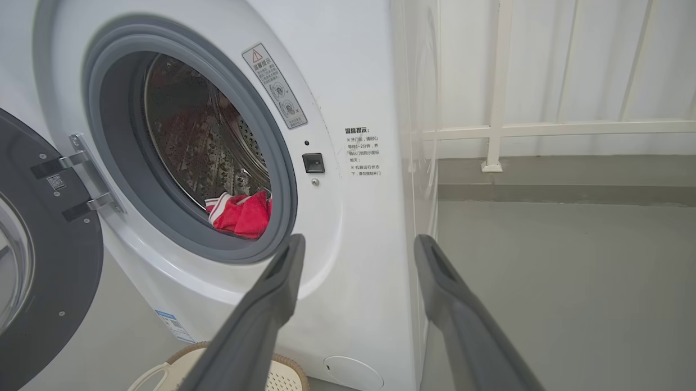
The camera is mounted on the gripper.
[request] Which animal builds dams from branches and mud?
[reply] Beavers build dams from branches and mud.
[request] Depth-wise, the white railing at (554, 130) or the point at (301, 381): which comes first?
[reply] point at (301, 381)
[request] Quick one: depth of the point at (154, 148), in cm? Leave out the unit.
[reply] 45.8
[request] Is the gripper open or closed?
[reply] The gripper is open, with a gap between its two fingers.
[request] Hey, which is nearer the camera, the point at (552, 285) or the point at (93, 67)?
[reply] point at (93, 67)
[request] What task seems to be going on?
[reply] The gripper seems to be loading or unloading laundry at a front-loading washing machine.
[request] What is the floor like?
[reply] The floor is smooth and grey.
